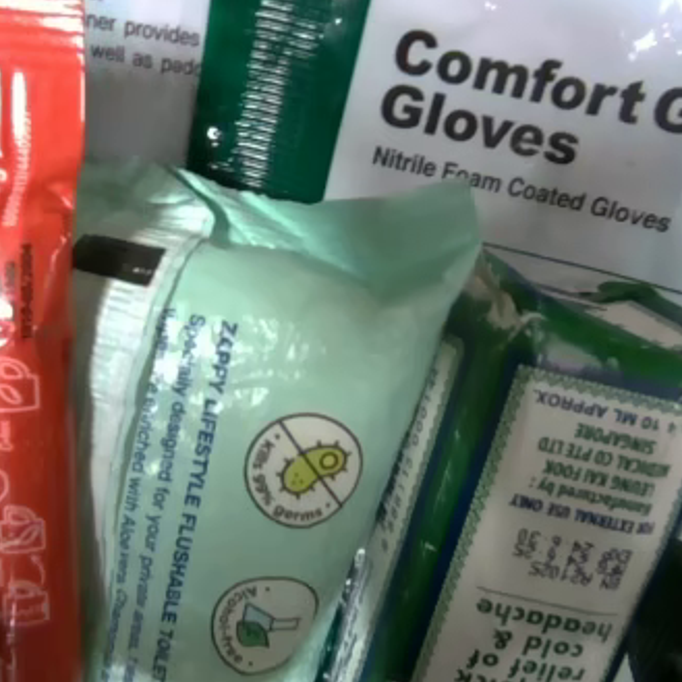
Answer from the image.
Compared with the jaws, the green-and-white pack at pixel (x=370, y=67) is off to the right.
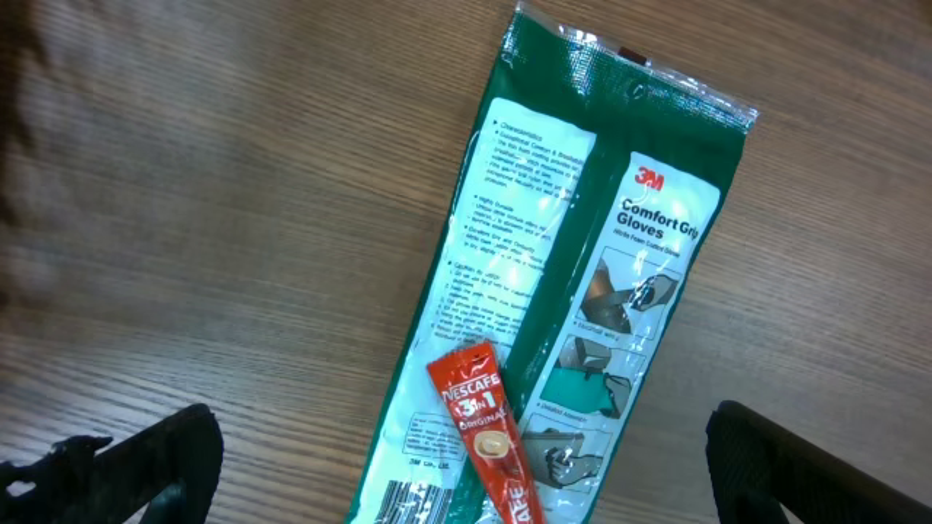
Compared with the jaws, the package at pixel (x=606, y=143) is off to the right.
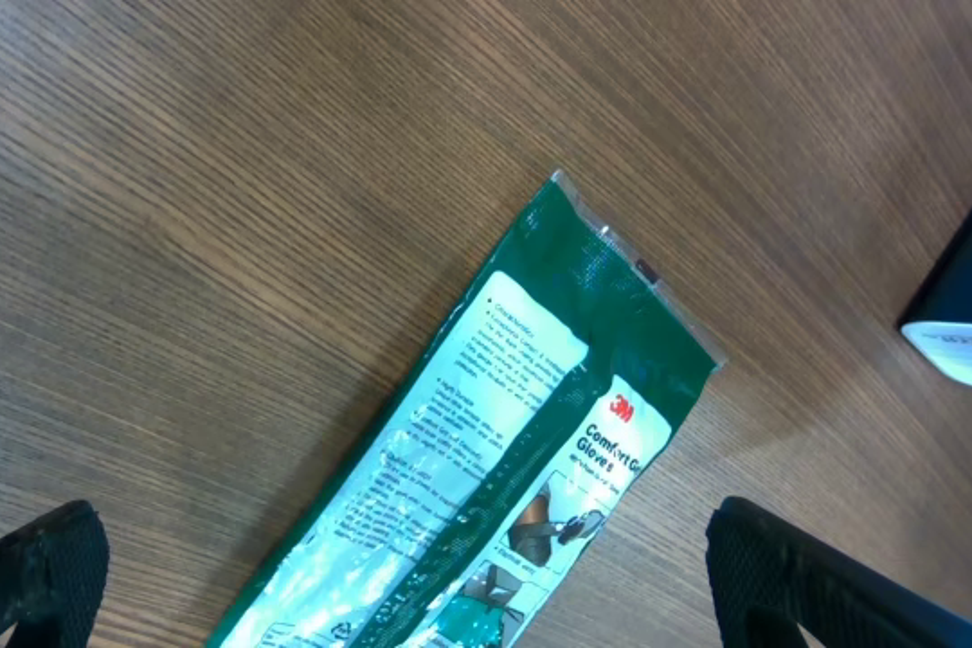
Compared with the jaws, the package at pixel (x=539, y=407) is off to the right.
